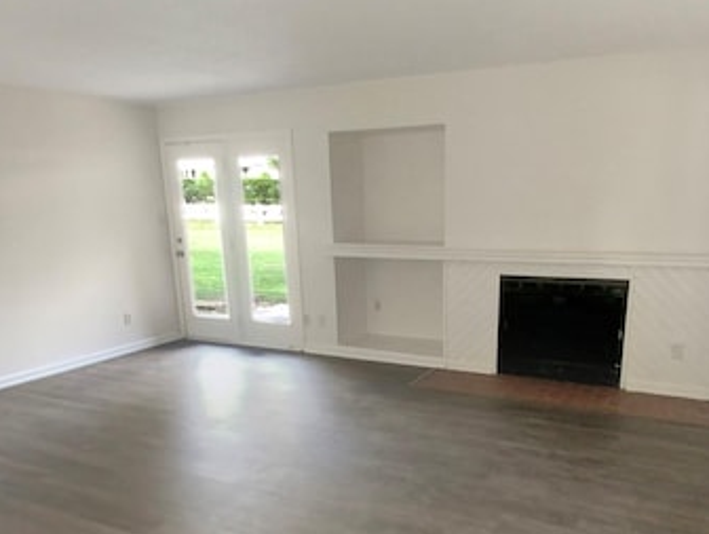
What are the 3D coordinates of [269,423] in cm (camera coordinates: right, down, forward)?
(-57, 108, 403)

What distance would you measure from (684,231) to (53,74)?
187 inches

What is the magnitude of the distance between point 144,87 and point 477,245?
3.11 metres

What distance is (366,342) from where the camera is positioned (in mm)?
5864

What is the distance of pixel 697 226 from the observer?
4113mm

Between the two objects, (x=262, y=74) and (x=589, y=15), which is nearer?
(x=589, y=15)

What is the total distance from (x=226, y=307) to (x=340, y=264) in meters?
1.47

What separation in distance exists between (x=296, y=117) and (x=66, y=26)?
7.92ft

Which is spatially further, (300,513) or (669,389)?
(669,389)

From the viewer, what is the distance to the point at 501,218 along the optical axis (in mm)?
4853

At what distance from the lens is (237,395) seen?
4.66 metres

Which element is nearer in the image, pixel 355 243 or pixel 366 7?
pixel 366 7

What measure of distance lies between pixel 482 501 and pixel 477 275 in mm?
2466

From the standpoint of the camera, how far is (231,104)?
6109 mm

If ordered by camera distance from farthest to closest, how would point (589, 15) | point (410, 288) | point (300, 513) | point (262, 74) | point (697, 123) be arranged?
point (410, 288) → point (262, 74) → point (697, 123) → point (589, 15) → point (300, 513)

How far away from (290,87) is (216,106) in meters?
0.96

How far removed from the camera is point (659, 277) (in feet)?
13.9

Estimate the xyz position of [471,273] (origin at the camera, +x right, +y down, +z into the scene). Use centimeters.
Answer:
(100, 8, 501)

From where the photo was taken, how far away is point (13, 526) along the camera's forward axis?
2.80 metres

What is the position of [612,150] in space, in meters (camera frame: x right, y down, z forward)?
(1.90, -0.82, 4.38)

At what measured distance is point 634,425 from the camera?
12.0ft

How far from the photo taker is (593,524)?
2.52m

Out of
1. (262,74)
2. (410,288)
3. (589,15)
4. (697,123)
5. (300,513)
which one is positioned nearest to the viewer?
(300,513)
